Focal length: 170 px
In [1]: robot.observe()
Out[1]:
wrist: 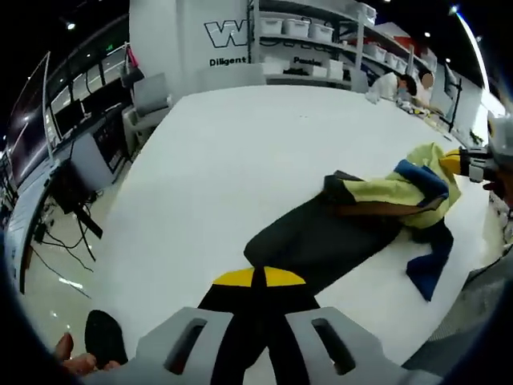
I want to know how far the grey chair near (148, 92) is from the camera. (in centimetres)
around 143.9 centimeters
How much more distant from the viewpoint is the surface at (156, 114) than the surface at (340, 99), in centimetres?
around 86.5 centimeters
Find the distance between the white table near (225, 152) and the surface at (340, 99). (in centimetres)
around 70.8 centimeters
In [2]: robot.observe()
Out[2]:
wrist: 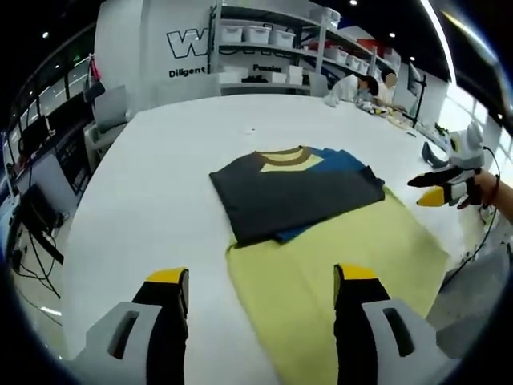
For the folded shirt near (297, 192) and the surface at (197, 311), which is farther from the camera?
the folded shirt near (297, 192)
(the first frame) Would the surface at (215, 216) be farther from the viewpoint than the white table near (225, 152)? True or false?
false
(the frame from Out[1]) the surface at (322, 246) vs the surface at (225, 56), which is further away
the surface at (225, 56)
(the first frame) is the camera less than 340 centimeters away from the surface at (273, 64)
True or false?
true
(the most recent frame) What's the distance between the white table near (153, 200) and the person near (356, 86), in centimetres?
around 203.1 centimeters
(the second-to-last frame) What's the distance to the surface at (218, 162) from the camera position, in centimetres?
around 30.7 centimeters
